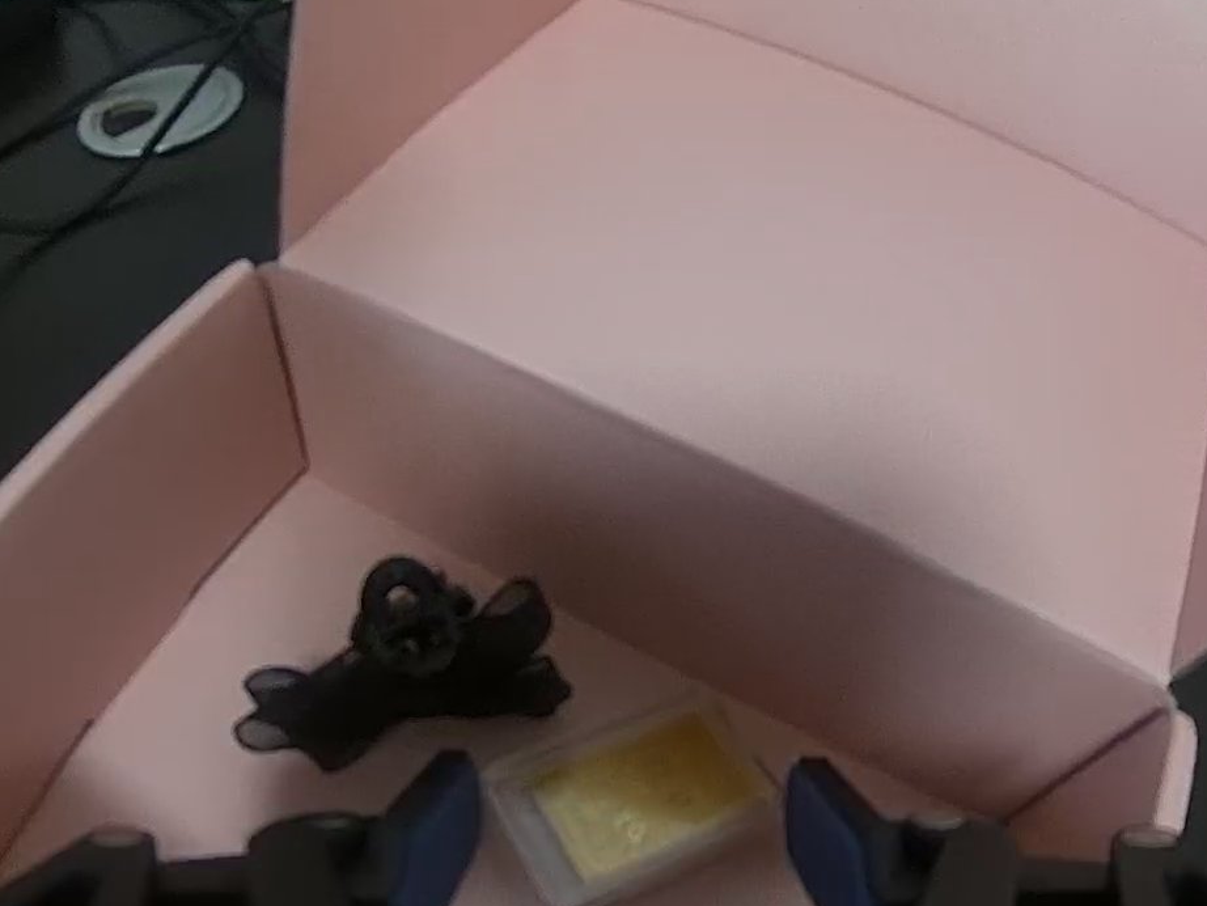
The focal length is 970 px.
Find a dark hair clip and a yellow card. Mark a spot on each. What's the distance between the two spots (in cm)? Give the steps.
Dark hair clip: at (424, 651), depth ≈ 16.0 cm
Yellow card: at (629, 799), depth ≈ 16.8 cm
Offset across the image ≈ 4.4 cm
Depth offset = 16.8 − 16.0 = 0.8 cm
Total distance = √(offset across the image² + depth offset²) = √(4.4² + 0.8²) = 4.5 cm
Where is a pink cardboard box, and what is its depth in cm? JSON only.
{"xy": [803, 255], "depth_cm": 16.5}
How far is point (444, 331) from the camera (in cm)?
15.2
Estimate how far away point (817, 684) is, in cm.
17.2
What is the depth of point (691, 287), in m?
0.16
